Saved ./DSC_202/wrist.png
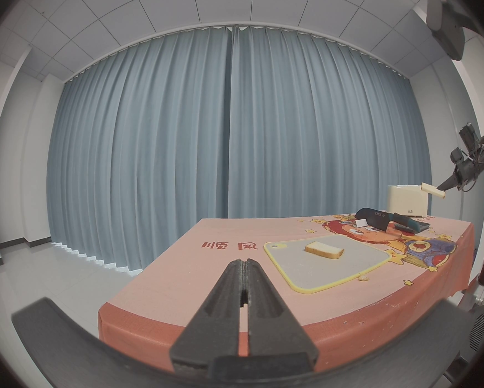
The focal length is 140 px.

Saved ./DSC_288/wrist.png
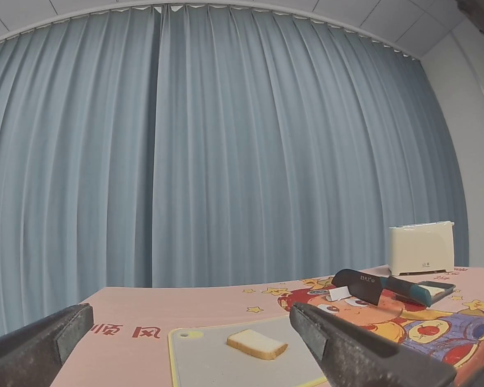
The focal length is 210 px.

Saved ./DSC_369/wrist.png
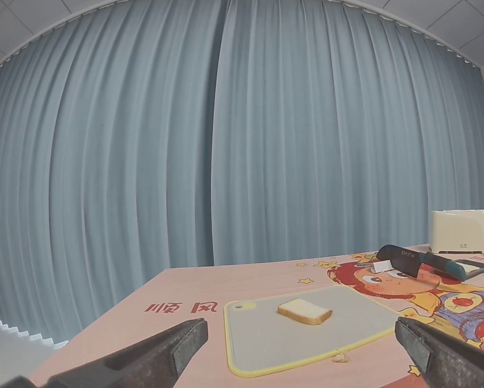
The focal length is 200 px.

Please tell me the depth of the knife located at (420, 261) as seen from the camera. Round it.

That's 33 centimetres.

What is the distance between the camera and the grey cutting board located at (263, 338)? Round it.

23 centimetres.

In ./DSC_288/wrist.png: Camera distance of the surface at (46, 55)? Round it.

I'd estimate 111 centimetres.

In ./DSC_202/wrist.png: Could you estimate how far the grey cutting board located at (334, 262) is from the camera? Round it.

25 centimetres, roughly.

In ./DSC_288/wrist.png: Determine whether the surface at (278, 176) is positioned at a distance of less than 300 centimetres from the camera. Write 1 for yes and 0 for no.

1

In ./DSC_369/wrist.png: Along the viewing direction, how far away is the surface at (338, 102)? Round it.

Its depth is about 126 centimetres.

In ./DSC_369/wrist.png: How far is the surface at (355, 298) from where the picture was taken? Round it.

I'd say 31 centimetres.

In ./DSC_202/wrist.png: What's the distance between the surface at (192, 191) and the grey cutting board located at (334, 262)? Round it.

It's about 110 centimetres.

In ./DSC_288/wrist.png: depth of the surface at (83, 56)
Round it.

Somewhere near 119 centimetres.

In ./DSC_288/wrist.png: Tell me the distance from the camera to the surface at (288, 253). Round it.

Estimated at 127 centimetres.

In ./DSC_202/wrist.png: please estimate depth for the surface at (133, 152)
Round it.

About 116 centimetres from the camera.

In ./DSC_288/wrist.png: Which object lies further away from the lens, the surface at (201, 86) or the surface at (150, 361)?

I'd go with the surface at (201, 86).

